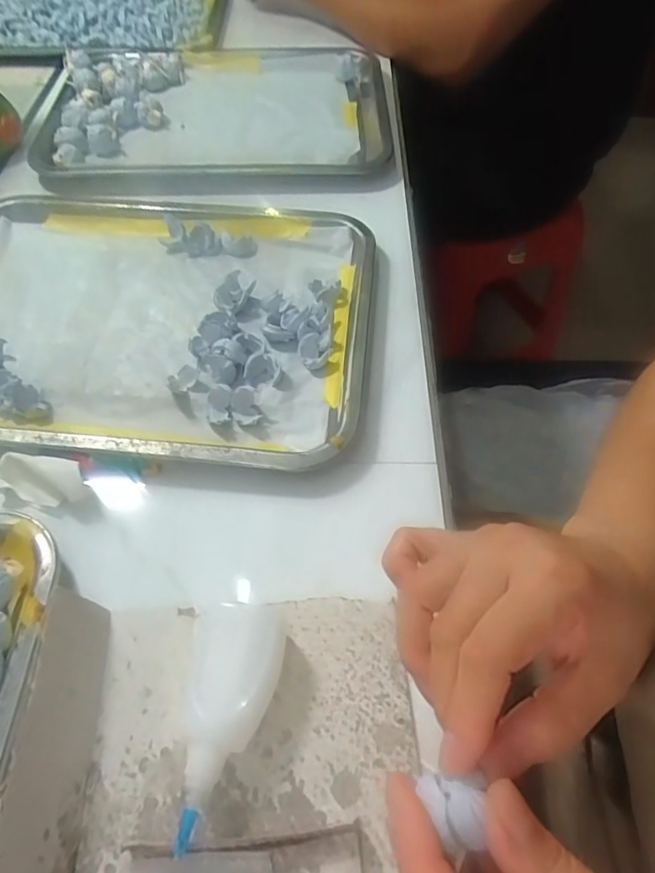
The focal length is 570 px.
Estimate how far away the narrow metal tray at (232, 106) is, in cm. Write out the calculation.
Edges: (41, 125), (389, 118)
Physical span ≈ 37.1 cm
Span in pixels = sqrt((389 - 41)^2 + (125 - 118)^2) = 348 px
Depth = focal length * physical span / span in pixels = 570 * 37.1 / 348 = 60.8 cm
